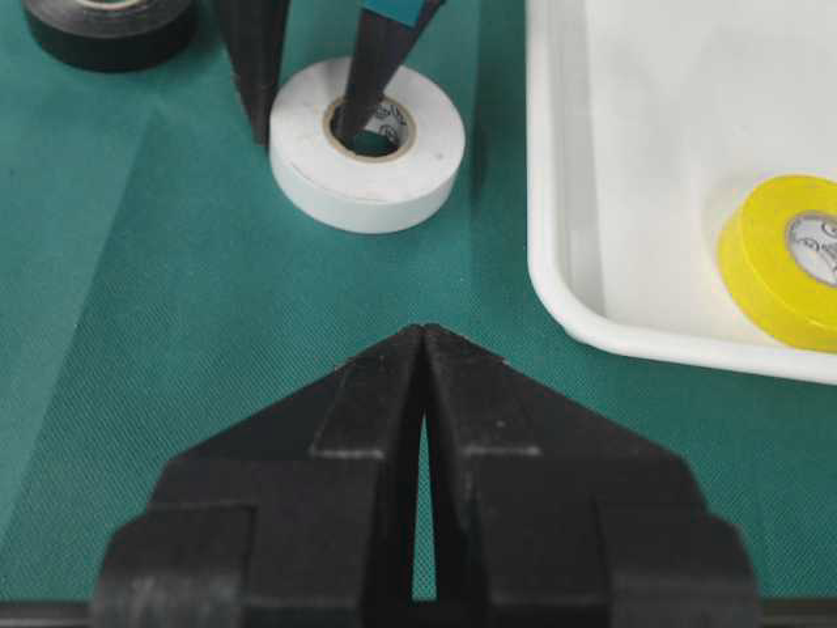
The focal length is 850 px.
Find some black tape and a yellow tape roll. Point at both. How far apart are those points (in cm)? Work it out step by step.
Black tape: at (97, 35), depth ~ 32.4 cm
Yellow tape roll: at (777, 251), depth ~ 32.7 cm
Gap in the image plane ~ 27.3 cm
Depth gap = 32.7 - 32.4 = 0.3 cm
Straight-line distance = sqrt(gap in the image plane**2 + depth gap**2) = sqrt(27.3**2 + 0.3**2) = 27.3 cm
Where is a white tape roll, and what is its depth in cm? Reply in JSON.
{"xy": [353, 192], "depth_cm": 30.5}
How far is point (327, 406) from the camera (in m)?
0.103
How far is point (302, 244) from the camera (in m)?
0.316
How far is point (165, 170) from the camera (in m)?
0.322
